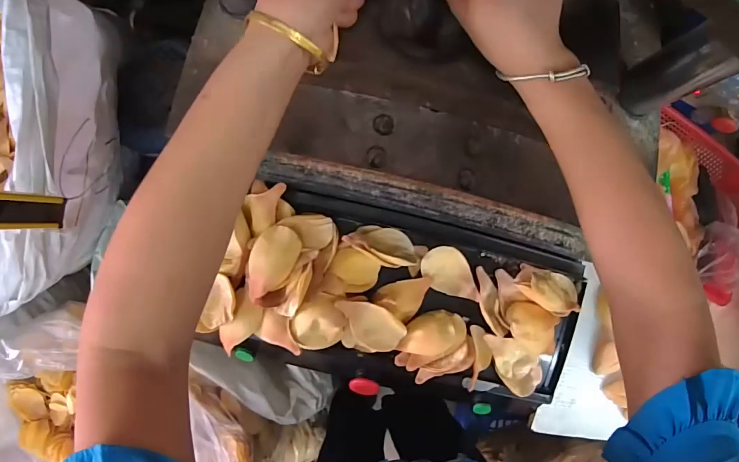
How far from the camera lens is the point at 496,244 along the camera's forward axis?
0.503 m

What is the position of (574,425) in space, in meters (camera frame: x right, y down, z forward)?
(0.317, 0.279, 0.554)

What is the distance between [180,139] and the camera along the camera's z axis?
230mm

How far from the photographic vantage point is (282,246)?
46.5 centimetres

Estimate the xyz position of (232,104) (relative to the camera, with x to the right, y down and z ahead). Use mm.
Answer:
(-77, -75, 234)

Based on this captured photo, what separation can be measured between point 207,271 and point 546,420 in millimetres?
526

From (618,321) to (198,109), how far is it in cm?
32.2

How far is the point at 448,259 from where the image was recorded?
1.697ft

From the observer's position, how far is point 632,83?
38.3 cm

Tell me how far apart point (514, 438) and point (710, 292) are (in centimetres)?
57.8

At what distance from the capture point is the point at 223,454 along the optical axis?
524mm

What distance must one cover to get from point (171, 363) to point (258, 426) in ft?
1.782

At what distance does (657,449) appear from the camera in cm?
19.2

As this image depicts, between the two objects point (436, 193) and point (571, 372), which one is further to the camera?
point (571, 372)

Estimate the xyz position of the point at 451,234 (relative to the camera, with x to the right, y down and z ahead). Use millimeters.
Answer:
(95, 3, 502)

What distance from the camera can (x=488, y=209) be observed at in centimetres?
43.8

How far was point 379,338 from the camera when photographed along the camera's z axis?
0.495 metres

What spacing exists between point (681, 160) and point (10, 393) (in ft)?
3.997

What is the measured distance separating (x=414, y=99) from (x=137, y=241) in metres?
0.272
